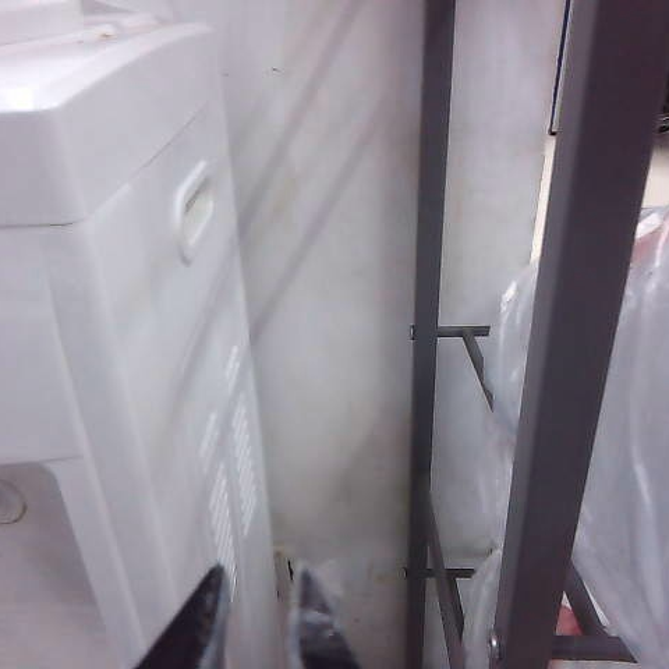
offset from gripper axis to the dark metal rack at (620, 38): 9.6 cm right / 5.8 cm up.
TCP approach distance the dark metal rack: 14.4 cm.
